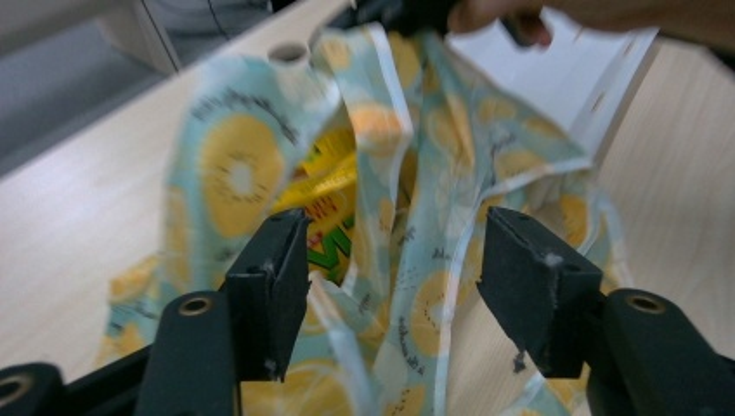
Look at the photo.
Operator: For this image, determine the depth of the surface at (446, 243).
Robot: It's roughly 8.2 inches from the lens.
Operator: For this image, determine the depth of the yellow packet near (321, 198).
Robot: It's roughly 7.5 inches from the lens.
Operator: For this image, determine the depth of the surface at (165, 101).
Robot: It's roughly 16.4 inches from the lens.
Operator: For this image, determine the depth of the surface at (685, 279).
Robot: It's roughly 9.8 inches from the lens.
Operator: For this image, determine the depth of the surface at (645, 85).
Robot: It's roughly 15.1 inches from the lens.
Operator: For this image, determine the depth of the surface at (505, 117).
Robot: It's roughly 9.5 inches from the lens.
